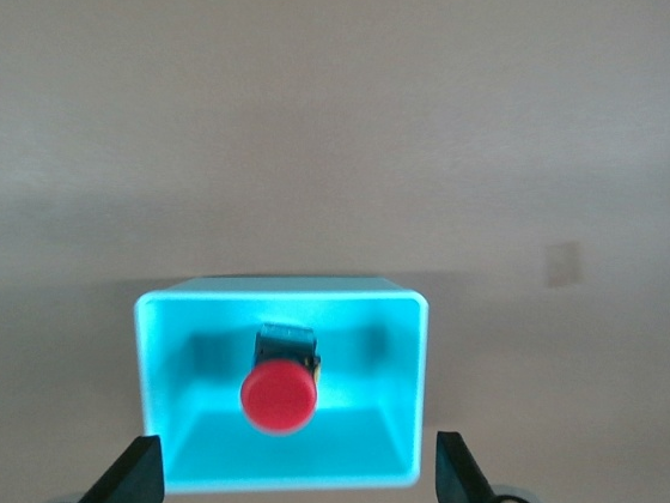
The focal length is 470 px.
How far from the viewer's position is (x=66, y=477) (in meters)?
0.315

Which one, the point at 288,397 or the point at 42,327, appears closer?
the point at 288,397

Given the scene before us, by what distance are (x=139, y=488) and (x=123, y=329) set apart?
19.4 centimetres

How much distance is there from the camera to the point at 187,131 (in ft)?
0.941

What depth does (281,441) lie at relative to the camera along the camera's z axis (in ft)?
0.926

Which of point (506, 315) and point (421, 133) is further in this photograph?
point (506, 315)

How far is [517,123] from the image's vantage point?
29.8 centimetres

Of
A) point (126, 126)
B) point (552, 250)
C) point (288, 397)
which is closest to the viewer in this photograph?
point (288, 397)

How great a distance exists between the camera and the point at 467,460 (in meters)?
0.127

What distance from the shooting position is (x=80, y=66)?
27.8 centimetres

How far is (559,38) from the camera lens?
292mm

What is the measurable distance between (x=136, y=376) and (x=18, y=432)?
0.302 ft

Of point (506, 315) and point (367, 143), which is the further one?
point (506, 315)

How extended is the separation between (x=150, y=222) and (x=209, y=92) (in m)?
0.088

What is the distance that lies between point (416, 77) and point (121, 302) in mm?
237

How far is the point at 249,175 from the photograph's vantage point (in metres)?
0.293

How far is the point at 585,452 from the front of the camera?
0.336 meters

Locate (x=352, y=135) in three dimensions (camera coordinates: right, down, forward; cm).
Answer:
(1.1, -7.2, 29.3)

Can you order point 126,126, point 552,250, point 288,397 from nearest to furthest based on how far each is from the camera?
point 288,397 → point 126,126 → point 552,250

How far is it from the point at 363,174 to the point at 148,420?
0.622ft

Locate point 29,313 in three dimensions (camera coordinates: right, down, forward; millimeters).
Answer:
(-199, 40, 297)

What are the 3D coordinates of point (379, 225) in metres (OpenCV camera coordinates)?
(0.029, -0.017, 0.303)

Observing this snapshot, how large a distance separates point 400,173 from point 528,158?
3.30 inches
